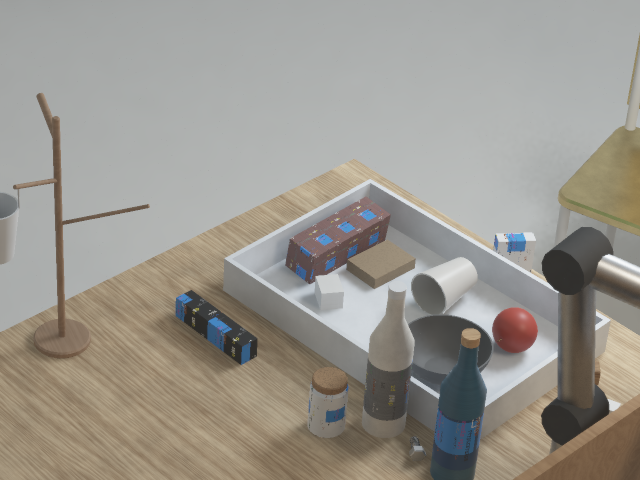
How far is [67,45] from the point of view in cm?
595.7

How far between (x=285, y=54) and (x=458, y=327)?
2.706 metres

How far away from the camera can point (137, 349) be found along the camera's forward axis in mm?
3387

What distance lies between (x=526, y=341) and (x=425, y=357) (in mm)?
185

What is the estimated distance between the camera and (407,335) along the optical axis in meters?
3.130

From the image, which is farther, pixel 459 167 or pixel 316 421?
pixel 459 167

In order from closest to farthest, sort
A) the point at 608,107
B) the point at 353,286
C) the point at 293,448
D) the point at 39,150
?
the point at 293,448
the point at 353,286
the point at 39,150
the point at 608,107

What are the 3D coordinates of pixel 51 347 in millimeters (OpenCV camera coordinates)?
(-480, 192, 3356)

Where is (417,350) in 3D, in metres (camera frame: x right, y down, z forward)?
(0.177, 0.200, 3.401)

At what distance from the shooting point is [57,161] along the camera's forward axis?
10.351ft

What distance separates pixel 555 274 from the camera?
2865 millimetres

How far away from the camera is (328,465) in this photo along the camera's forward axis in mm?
3171

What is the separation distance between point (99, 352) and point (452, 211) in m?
2.132

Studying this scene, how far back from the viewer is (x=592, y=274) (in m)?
2.849

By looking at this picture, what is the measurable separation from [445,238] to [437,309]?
17.9cm

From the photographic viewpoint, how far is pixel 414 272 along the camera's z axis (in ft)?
11.868

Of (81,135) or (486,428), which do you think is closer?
(486,428)
